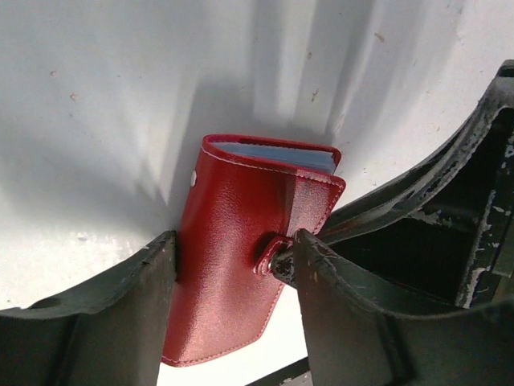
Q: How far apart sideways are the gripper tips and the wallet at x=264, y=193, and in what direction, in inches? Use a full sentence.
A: With respect to the gripper tips, the lateral displacement of the wallet at x=264, y=193 is 0.5 inches right.
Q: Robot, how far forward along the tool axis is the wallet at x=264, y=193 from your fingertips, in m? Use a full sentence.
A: Projected onto the approach axis, the distance from the fingertips to the wallet at x=264, y=193 comes to 0.010 meters.
